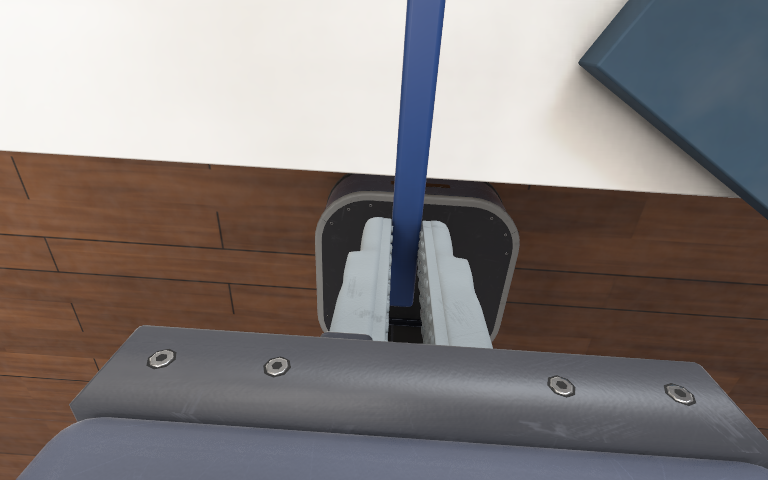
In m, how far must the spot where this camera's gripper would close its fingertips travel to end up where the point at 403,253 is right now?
0.006

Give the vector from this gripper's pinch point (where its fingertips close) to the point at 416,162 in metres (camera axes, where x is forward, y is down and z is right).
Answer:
(-0.019, -0.029, 0.003)

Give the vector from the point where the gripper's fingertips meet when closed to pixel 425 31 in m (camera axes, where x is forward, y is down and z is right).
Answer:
(-0.039, -0.067, 0.004)

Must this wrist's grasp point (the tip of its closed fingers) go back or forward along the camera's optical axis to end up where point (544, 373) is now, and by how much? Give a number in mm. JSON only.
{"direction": "back", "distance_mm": 92}

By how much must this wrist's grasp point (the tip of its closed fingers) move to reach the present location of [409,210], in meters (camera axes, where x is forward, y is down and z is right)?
(-0.009, -0.012, 0.001)

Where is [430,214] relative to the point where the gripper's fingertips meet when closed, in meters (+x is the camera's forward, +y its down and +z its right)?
(0.707, -0.057, 0.095)

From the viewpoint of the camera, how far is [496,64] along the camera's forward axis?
0.28 metres

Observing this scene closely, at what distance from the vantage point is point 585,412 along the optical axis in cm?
6.4

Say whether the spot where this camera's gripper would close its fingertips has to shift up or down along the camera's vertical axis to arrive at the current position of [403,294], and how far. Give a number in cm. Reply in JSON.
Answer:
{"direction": "down", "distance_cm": 2.4}

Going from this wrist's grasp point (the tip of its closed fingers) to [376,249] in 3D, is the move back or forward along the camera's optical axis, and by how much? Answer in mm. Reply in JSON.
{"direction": "back", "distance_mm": 30}

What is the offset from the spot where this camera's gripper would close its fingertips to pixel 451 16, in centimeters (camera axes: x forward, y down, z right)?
(10.2, -15.2, 3.7)

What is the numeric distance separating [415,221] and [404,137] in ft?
0.11

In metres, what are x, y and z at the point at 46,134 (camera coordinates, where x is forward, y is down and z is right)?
(0.317, -0.085, -0.273)

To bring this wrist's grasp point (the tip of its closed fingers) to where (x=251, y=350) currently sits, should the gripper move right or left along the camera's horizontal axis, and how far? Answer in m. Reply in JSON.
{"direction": "left", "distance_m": 0.034}

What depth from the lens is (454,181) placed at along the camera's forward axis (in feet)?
3.13

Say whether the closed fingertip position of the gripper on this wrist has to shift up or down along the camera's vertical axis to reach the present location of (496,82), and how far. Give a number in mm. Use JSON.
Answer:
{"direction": "up", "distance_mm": 115}

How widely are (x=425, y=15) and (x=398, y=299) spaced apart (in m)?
0.11

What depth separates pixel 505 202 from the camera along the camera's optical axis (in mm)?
1118

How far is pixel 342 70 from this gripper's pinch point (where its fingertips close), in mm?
177
